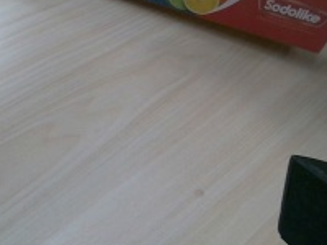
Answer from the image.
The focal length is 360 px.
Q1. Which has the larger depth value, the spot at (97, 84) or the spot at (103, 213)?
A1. the spot at (97, 84)

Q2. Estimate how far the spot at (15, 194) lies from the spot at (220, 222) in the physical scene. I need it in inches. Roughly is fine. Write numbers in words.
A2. five inches

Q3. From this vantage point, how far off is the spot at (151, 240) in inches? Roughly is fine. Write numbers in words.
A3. nine inches

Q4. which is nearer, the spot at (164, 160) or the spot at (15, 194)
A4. the spot at (15, 194)

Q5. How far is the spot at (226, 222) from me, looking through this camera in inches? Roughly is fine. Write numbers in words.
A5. nine inches

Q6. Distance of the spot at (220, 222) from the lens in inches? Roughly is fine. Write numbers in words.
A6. nine inches

